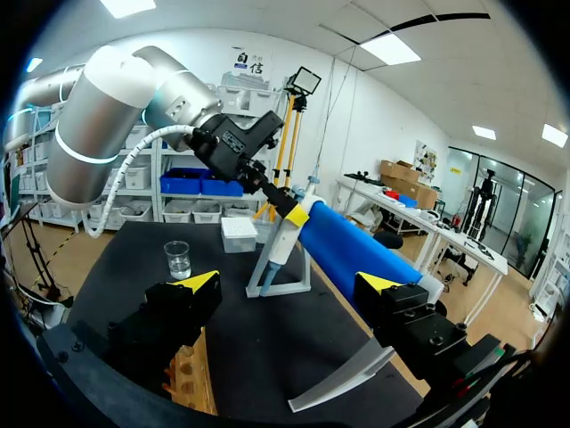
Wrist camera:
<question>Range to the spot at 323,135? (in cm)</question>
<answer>Estimated at 250.5 cm.</answer>
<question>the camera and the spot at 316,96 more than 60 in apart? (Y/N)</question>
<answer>Y.</answer>
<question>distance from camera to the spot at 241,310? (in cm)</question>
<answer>Roughly 36.0 cm from the viewpoint.</answer>
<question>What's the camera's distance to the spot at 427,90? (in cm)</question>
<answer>Estimated at 202.6 cm.</answer>
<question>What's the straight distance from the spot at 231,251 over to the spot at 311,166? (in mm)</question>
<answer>2220 mm</answer>
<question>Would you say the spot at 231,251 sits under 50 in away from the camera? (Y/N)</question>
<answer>Y.</answer>
